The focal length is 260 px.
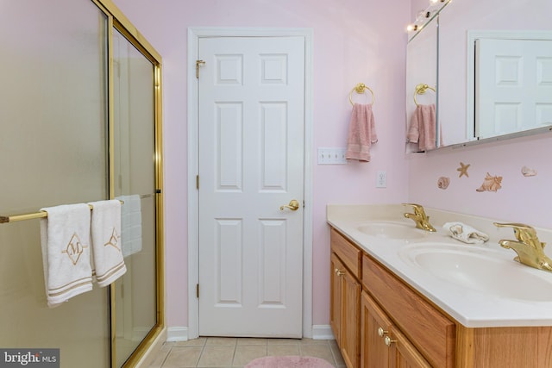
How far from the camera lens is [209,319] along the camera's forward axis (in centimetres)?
186

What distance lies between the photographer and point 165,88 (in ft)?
5.99

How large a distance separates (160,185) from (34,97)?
96 cm

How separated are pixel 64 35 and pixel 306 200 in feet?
4.97

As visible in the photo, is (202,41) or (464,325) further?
(202,41)

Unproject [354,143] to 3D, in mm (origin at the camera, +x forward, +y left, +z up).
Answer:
(1771, -543, 279)

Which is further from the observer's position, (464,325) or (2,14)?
(2,14)

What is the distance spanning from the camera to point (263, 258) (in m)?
1.85

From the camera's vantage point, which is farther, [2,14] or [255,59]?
[255,59]

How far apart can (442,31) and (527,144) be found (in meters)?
0.84

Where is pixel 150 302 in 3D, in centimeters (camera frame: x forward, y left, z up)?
(174, 85, -80)

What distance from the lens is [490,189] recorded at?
1.21 metres

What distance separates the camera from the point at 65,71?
1020 mm

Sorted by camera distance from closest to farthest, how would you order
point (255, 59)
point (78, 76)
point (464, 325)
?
1. point (464, 325)
2. point (78, 76)
3. point (255, 59)

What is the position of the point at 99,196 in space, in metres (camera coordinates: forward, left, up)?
(1.20, 0.82, -0.06)

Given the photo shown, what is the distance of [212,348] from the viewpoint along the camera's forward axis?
1.75 meters

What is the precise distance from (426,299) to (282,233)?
121 centimetres

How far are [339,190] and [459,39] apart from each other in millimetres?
1080

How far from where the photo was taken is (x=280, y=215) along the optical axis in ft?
6.07

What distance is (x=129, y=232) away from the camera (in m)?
1.47

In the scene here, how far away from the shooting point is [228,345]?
1.78 meters

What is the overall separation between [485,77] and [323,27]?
1.11m

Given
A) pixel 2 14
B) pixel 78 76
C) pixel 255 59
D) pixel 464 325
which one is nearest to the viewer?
pixel 464 325
